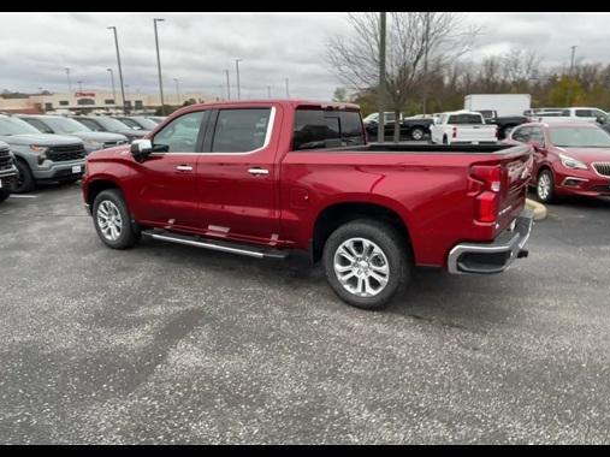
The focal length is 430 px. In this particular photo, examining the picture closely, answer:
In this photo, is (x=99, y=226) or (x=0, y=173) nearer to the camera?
(x=99, y=226)

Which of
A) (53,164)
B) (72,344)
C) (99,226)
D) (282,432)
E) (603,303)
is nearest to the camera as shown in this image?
(282,432)

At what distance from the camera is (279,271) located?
486cm

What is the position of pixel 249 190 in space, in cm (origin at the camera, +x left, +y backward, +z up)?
(54, -424, 37)

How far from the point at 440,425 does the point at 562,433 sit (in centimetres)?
63

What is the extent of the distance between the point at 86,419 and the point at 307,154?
8.49ft

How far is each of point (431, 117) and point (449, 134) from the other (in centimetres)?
1065

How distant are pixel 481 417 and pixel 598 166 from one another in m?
6.79

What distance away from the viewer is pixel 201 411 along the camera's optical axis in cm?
254

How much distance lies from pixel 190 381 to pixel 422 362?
5.20ft

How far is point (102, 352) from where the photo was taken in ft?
10.5

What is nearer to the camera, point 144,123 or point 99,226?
point 99,226

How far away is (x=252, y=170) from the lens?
13.7 feet

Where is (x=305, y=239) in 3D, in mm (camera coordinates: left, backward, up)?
(0, -4078, -108)

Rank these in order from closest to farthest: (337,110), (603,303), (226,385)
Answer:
1. (226,385)
2. (603,303)
3. (337,110)

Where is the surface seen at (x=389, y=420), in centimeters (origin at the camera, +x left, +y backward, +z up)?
(-48, -244, -109)

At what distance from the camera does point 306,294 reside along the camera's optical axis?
423cm

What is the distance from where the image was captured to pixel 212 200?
14.9ft

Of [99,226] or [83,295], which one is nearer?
[83,295]

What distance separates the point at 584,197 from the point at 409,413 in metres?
7.50

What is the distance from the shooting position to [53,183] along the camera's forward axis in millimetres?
10676

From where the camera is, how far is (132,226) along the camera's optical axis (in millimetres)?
5460

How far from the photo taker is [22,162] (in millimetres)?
10053
